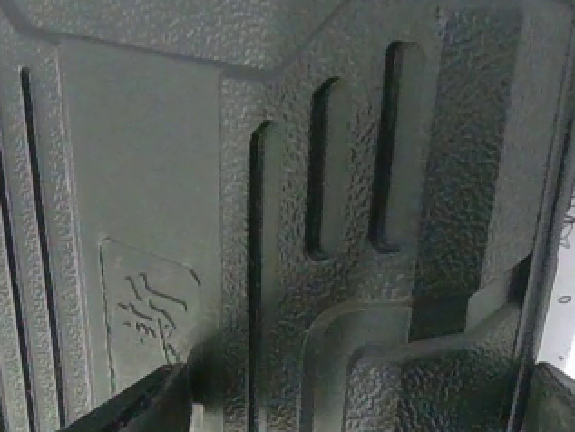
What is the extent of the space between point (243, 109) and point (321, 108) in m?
0.015

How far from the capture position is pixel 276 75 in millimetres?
115

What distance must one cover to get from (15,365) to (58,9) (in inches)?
3.63

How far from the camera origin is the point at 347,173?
111 millimetres

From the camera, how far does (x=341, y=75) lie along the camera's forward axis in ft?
0.354

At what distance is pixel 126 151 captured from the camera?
0.141 m

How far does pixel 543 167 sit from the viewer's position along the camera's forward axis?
11.4 centimetres

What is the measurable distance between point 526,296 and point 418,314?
2.6 centimetres

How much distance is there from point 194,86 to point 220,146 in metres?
0.011

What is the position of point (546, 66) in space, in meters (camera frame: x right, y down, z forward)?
(0.039, -0.023, 0.106)

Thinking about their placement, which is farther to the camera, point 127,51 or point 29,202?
point 29,202

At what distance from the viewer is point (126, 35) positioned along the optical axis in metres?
0.135

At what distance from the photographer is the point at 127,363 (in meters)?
0.159

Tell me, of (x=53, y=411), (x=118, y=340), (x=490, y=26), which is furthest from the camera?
(x=53, y=411)

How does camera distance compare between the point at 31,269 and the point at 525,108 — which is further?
the point at 31,269

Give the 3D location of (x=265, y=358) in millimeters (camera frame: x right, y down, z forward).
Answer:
(-4, 26, 131)

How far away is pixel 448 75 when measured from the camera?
9.9cm

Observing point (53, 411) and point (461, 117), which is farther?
point (53, 411)

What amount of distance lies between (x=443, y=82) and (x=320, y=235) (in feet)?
0.106

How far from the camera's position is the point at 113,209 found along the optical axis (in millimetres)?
149

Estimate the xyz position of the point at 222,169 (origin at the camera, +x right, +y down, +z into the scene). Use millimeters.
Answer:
(-11, -8, 127)

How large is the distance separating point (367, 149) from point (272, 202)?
2.1 cm

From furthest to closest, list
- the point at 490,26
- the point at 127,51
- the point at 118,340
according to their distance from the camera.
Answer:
the point at 118,340 > the point at 127,51 > the point at 490,26
